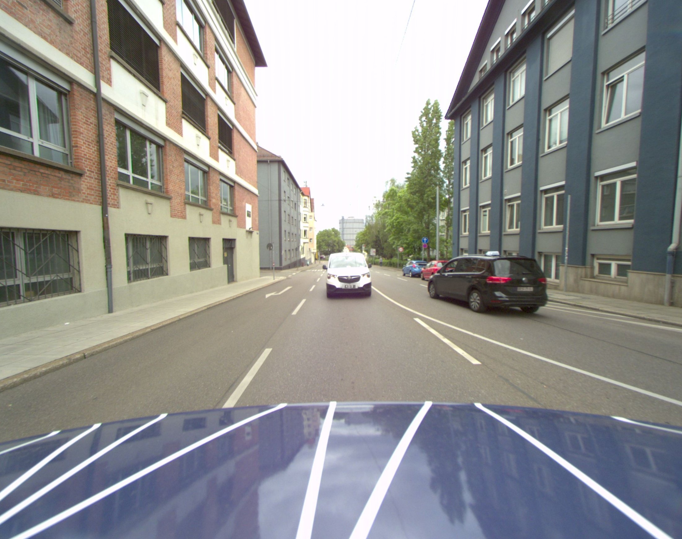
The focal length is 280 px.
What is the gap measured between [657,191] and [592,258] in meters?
3.34

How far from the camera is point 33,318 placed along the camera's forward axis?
5906 millimetres

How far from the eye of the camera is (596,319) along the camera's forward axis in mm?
8384

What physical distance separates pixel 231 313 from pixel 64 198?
5.16 metres

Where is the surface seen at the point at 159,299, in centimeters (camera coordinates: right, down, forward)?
(-670, 109, 1024)

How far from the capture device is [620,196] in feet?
35.1

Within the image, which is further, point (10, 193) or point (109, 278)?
point (109, 278)

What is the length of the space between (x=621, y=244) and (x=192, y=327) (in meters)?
14.7

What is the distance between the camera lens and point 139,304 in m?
9.21

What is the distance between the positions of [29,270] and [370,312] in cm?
830

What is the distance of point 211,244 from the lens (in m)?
14.7

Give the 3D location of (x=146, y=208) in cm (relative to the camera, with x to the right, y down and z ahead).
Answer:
(-668, -208, 947)

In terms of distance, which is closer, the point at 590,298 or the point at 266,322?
the point at 266,322

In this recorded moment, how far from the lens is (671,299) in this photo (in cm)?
892

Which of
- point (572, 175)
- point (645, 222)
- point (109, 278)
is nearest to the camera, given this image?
point (109, 278)

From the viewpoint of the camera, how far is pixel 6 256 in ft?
18.1

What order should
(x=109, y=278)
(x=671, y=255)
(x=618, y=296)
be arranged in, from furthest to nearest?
(x=618, y=296) > (x=671, y=255) > (x=109, y=278)

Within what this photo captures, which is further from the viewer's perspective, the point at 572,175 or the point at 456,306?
the point at 572,175

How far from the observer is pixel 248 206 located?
68.8 ft

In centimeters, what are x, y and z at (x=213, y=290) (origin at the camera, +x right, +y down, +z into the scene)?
(-681, 111, 1491)

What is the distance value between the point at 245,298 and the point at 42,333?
24.1ft

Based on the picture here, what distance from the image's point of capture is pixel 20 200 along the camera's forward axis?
5622mm

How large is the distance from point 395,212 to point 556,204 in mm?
31636
